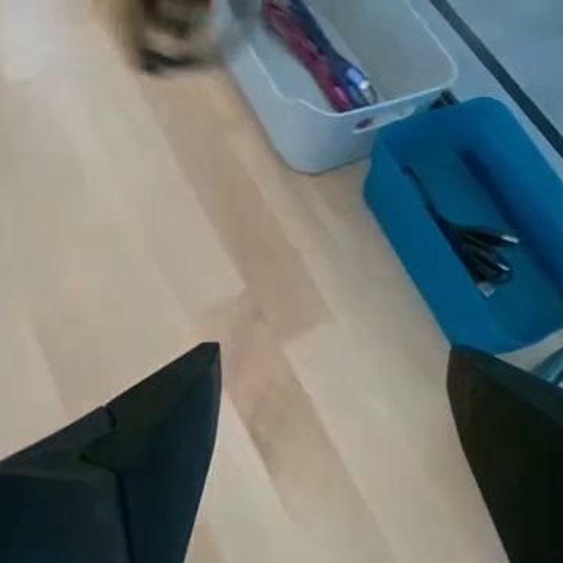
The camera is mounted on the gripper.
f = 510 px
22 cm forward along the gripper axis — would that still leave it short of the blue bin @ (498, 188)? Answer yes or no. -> Yes
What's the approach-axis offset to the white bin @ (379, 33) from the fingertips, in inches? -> That'd be 15.7 in.
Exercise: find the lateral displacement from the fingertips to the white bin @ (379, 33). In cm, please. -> 6.6 cm to the right to line up with the white bin @ (379, 33).
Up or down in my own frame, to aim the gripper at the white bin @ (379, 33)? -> To aim directly at the white bin @ (379, 33), the end effector must shift, in its own frame, up.
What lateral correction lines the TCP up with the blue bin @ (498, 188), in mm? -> 168 mm to the right, roughly.
